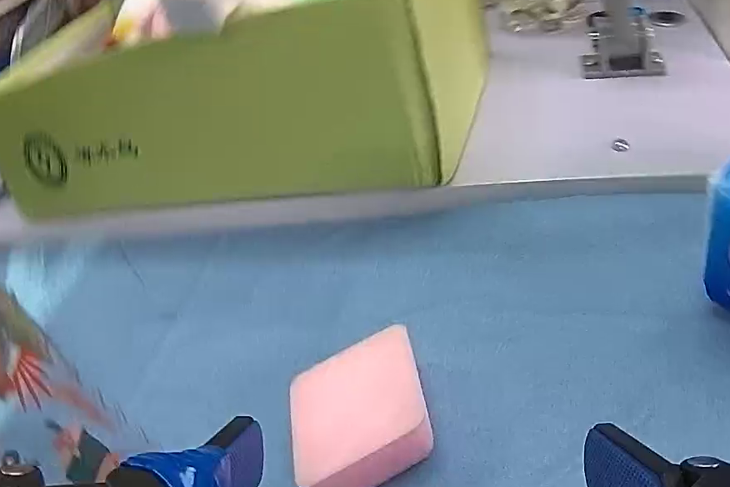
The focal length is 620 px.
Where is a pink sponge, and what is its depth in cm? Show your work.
Position in the image: (358, 408)
Opposite edges: (293, 453), (421, 387)
Apparent span = √((421 − 293)² + (453 − 387)²) = 144 px
Physical span ≈ 4.3 cm
Distance from the camera = focal length × physical span ÷ apparent span = 620 × 4.3 ÷ 144 = 18.5 cm
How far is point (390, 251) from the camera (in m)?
0.26
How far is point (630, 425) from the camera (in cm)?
17.9
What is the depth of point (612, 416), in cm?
18.3
